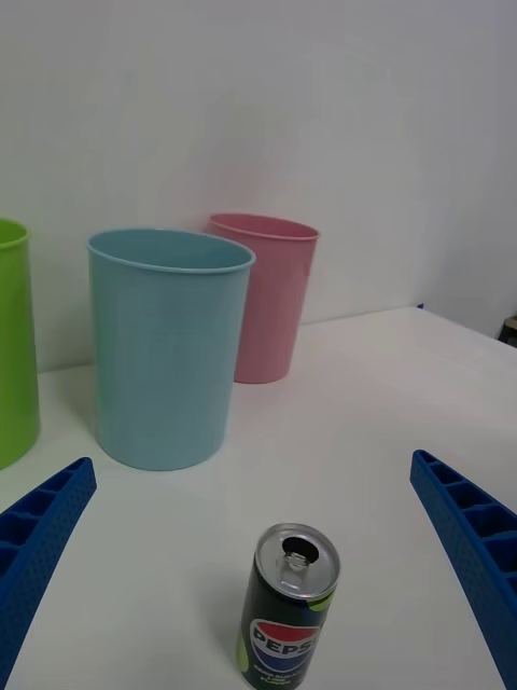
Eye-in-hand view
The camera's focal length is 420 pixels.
distance camera to the pink bin:
0.576 m.
the light blue bin depth estimate:
0.384 m.
camera range to the point at [112, 275]:
0.360 m.
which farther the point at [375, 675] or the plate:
No plate in this image.
depth of the small aluminum can:
0.241 m.
additional distance the point at [452, 460] beyond the point at [465, 661]:
0.219 m.
